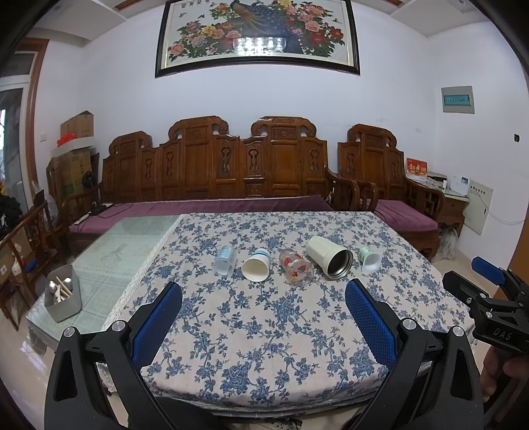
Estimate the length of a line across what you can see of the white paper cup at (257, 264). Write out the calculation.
True span ≈ 6.7 cm
Opposite edges: (249, 257), (268, 275)
Apparent span = √((268 - 249)² + (275 - 257)²) = 26 px
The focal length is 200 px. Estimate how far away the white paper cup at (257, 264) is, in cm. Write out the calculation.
Distance from the camera = focal length · true span / apparent span = 200 · 6.7 / 26 = 51.5 cm
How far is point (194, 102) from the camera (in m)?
1.41
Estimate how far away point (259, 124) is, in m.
1.48
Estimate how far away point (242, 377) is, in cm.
27.7
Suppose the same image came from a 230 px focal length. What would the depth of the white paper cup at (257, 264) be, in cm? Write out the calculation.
Distance from the camera = focal length · true span / apparent span = 230 · 6.7 / 26 = 59.3 cm
